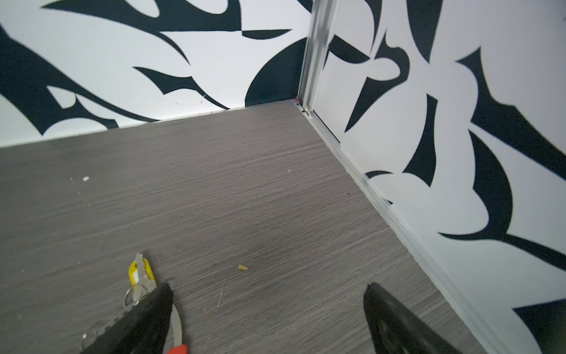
Q: I need to line up with the yellow key at column 139, row 273. How far sideways? Answer in cm. No need to be exact. Tell me briefly.
A: Close to 14 centimetres left.
Q: Along the line the hand is pointing, how far ahead of the fingertips does the yellow key at column 139, row 273 lie? Answer in cm. No need to be exact. Tell me briefly.
A: About 9 centimetres, forward only.
